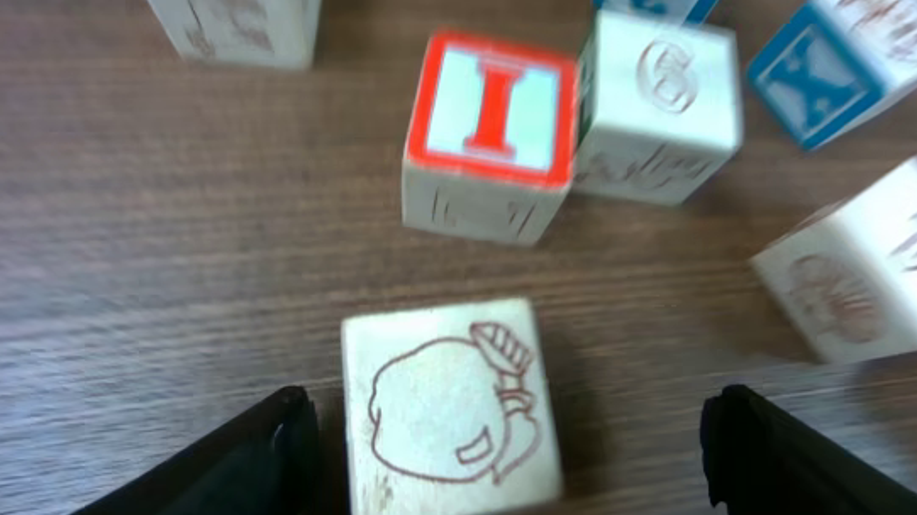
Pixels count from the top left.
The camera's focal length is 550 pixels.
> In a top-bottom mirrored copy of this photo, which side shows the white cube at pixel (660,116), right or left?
right
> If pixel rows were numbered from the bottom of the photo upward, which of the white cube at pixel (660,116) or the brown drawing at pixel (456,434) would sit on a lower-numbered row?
the brown drawing
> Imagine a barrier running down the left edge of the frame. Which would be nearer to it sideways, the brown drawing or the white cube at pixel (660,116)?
the brown drawing
